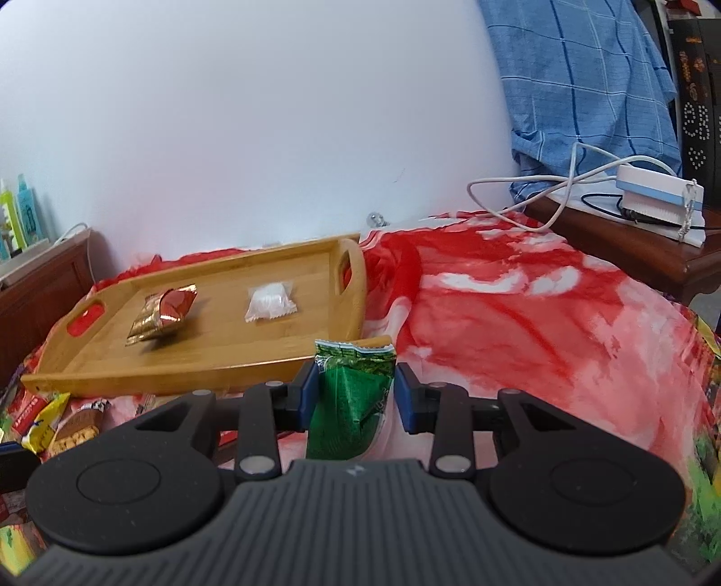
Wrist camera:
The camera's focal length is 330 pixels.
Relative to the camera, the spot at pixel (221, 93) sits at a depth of 21 inches.
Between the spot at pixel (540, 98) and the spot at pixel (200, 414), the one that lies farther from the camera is the spot at pixel (540, 98).
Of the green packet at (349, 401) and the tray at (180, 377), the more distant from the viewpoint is the tray.
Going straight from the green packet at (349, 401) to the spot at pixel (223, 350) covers 7 inches.
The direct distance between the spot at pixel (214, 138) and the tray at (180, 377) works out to 21 inches.
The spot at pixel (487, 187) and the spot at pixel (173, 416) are 27 inches apart.
